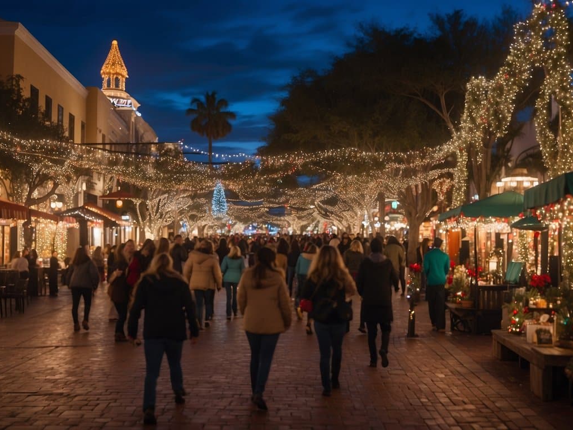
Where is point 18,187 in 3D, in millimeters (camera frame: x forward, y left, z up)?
(34031, 10573, 1072)

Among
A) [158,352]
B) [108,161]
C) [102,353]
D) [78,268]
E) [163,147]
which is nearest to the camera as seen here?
[158,352]

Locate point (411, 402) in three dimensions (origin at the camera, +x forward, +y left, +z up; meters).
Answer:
(9.15, -1.34, -2.00)

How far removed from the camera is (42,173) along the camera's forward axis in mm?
34237

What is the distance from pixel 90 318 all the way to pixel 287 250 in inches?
299

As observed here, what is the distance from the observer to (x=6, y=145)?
85.1ft

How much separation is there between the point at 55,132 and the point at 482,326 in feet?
73.8

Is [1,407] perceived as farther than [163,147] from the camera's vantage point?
No

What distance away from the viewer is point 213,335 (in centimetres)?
1528

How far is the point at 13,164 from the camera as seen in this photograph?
31.2 metres

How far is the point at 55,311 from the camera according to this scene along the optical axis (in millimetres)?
20440

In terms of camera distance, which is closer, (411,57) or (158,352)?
(158,352)

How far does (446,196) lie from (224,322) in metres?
28.8

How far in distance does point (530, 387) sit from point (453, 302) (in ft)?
21.1

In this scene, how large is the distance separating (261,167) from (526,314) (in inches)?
1214

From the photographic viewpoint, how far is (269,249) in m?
8.78

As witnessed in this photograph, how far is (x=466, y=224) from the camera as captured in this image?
21.8m

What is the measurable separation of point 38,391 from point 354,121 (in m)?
26.2

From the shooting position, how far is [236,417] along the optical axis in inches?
326

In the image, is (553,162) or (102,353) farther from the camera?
(553,162)

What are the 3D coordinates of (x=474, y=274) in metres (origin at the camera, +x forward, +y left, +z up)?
(16.34, -3.59, -1.13)

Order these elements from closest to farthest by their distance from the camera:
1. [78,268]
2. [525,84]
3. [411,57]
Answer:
[78,268]
[525,84]
[411,57]

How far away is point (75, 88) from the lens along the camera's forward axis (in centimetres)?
4959
